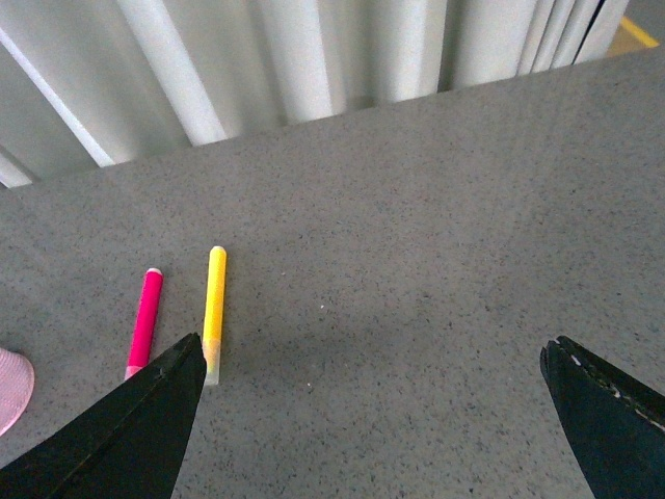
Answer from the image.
Centering the tool tip on the pink pen calls for a sideways translation of 17 centimetres left.
The gripper's remaining advance to be level with the pink pen is 22 centimetres.
